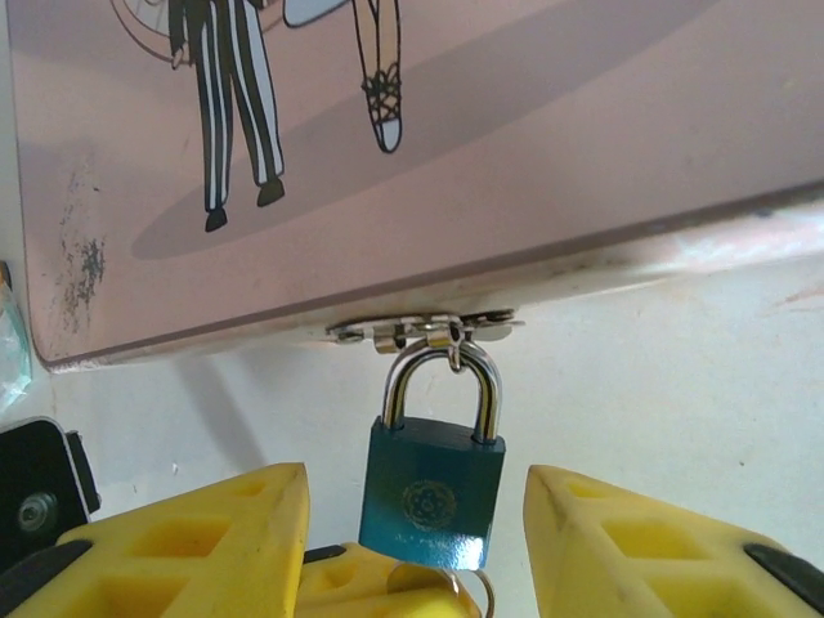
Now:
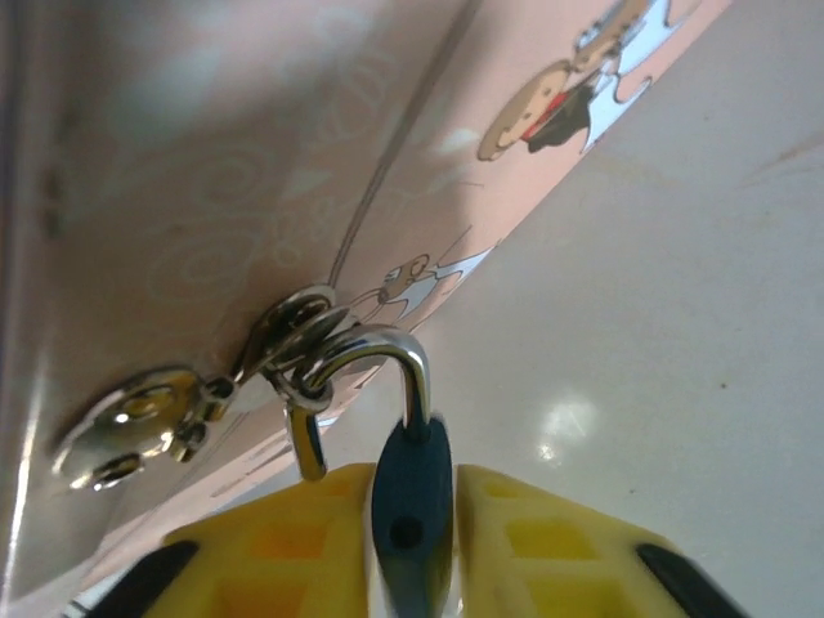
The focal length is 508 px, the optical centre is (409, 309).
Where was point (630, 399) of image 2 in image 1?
[665, 469]
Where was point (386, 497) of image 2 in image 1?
moved
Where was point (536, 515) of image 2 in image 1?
moved
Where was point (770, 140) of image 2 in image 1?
[780, 288]
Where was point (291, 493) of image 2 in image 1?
on the gripper
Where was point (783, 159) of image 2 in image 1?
[789, 301]
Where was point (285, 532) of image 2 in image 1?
on the gripper
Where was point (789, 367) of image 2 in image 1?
[792, 452]
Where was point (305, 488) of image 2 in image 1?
on the gripper
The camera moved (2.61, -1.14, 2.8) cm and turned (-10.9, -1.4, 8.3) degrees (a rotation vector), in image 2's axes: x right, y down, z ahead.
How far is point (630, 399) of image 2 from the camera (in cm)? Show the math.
In image 1: (665, 469)
Lens distortion: small
Corrected for the turn = (665, 469) rotated by (10.9, 1.4, -8.3) degrees = (685, 331)
Parallax in y = 331 - 399 = -68 px
Pixels from centre = 331 - 309 = 22 px
Depth = (focal length * move down - pixels from centre * move ahead) / parallax = (508 * (-1.14) - 22 * 2.8) / (-68) = (-579.12 - 61.6) / (-68) = -640.72 / (-68) = 9.4 cm
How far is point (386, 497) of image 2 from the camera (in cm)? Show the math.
In image 1: it moved, so can't triangulate
Depth: about 7.2 cm
